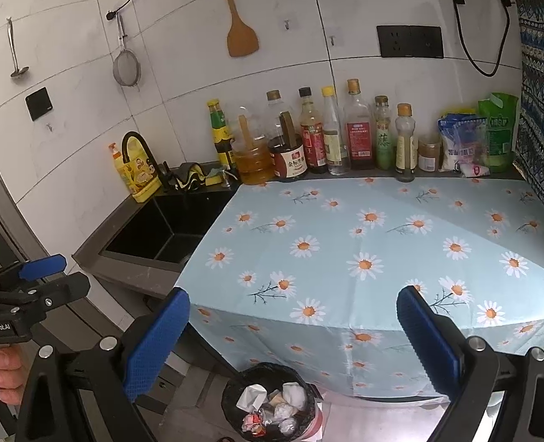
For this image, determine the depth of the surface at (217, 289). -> It's roughly 480 mm from the lens.
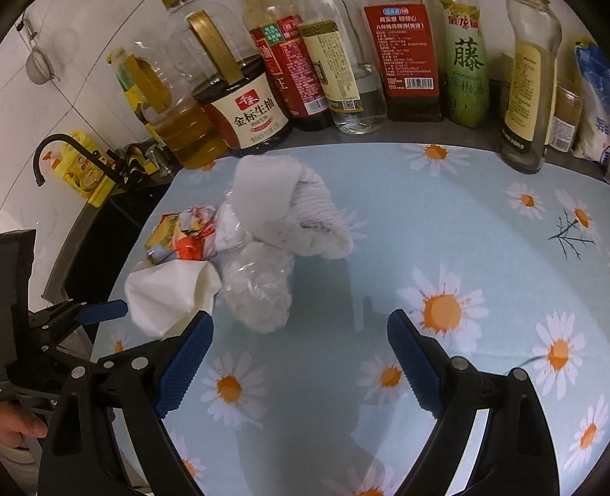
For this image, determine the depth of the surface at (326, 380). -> It's roughly 139 mm from the lens.
